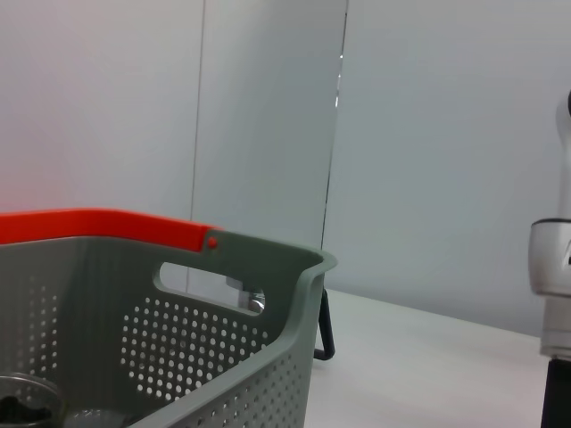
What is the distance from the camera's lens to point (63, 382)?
477 mm

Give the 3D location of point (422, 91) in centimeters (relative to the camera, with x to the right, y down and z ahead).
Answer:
(24.1, -21.3, 91.9)

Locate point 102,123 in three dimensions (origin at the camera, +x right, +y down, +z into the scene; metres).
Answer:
(-0.168, -0.090, 0.520)

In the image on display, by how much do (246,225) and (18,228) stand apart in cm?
38.4

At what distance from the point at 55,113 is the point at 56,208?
8.3 cm

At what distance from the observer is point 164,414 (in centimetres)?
22.6

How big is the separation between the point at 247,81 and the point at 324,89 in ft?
0.78

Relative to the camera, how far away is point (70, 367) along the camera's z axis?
47.9 cm

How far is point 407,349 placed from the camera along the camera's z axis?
72.8cm

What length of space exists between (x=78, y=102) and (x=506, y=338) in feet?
2.20

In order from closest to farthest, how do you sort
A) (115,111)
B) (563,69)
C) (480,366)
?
(115,111) < (480,366) < (563,69)

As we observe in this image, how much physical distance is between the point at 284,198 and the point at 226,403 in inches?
24.12

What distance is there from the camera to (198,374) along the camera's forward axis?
1.511ft

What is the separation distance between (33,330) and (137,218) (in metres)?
0.12

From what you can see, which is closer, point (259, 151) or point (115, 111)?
point (115, 111)

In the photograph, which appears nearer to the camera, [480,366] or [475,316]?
[480,366]

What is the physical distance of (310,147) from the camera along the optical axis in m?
0.92

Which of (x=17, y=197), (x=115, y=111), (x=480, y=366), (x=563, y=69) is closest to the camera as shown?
(x=17, y=197)

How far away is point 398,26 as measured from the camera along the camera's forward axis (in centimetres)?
92.4

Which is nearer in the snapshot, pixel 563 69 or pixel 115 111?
pixel 115 111

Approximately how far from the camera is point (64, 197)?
493 mm

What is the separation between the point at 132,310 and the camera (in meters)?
0.48

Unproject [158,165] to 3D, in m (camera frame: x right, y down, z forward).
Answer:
(-0.132, -0.057, 0.596)
